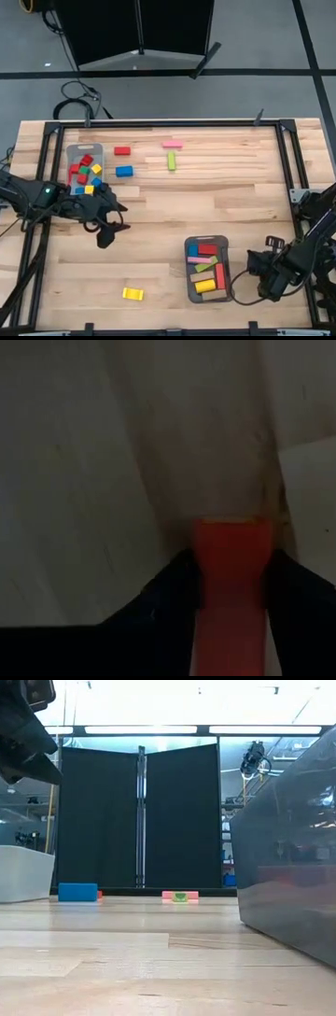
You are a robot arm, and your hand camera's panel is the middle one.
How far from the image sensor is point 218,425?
8.9 cm

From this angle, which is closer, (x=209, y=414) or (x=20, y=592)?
(x=209, y=414)

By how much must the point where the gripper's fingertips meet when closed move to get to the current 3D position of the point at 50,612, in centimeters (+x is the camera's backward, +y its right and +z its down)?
(-0.5, -6.4, 1.8)

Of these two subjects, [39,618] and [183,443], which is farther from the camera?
[39,618]

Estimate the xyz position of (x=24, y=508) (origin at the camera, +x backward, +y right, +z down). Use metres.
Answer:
(-0.103, -0.045, 0.000)

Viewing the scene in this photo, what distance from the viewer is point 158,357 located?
0.09 metres

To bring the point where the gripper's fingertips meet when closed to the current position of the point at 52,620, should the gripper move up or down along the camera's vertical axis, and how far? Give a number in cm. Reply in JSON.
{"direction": "down", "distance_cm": 2.1}

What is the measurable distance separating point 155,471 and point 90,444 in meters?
0.02

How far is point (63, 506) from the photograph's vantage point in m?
0.10

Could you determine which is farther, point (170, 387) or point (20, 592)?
point (20, 592)

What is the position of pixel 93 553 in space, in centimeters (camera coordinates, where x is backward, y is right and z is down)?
(-10.4, -2.4, 1.5)

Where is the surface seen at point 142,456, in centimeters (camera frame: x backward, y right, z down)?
(-9.4, -0.7, -1.6)

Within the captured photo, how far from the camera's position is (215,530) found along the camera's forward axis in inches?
3.56

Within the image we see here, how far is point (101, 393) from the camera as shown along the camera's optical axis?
0.09 m

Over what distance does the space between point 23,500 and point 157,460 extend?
4.5 cm

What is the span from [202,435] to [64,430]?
41 millimetres

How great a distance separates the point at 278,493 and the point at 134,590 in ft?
0.19

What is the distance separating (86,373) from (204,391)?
3.4cm

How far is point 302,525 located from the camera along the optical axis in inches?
3.66

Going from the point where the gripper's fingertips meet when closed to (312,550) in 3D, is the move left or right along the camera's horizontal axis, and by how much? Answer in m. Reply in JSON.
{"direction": "right", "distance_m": 0.024}

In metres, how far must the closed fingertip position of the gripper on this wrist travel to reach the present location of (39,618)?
0.07

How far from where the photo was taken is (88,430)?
0.09 m

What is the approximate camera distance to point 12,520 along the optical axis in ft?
0.34

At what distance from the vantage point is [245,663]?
0.10 m

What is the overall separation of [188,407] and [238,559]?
4.8 centimetres
